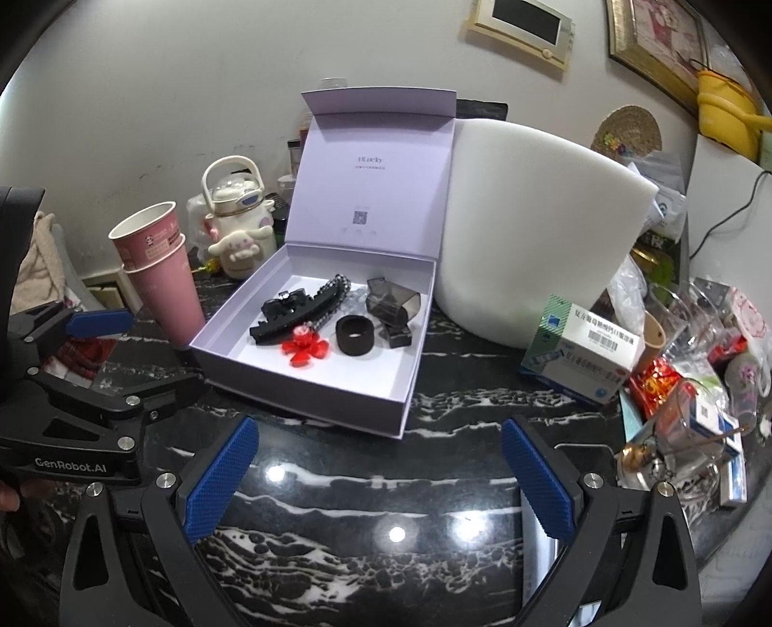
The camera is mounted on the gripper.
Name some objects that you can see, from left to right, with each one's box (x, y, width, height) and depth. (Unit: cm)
- pink paper cup: [109, 202, 72, 69]; 21.7 cm
- pink paper cup: [124, 235, 81, 115]; 26.3 cm
- lavender gift box: [191, 87, 265, 351]; 37.9 cm
- red flower hair clip: [281, 325, 48, 42]; 31.9 cm
- black ring: [336, 315, 38, 41]; 34.5 cm
- white foam roll: [435, 120, 222, 228]; 24.3 cm

